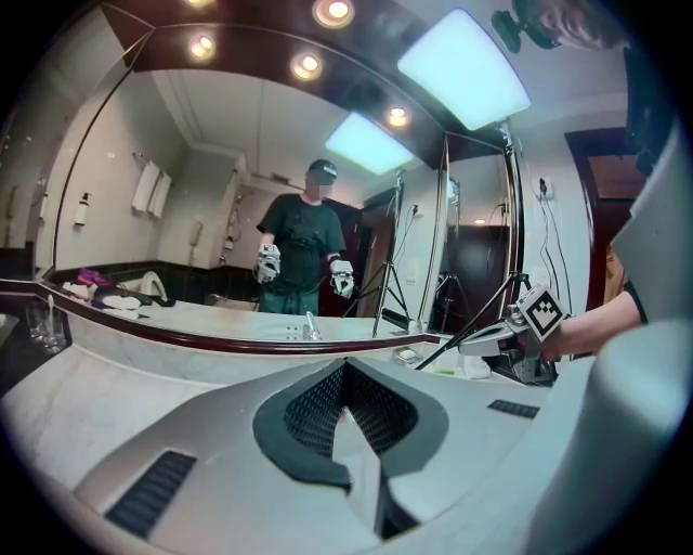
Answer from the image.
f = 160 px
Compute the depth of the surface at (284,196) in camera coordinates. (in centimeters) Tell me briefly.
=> It's roughly 92 cm from the lens.
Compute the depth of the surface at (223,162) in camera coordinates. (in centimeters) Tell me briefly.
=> It's roughly 124 cm from the lens.
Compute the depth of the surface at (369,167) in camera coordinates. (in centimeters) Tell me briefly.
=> It's roughly 89 cm from the lens.
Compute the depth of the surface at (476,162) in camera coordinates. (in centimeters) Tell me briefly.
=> It's roughly 75 cm from the lens.
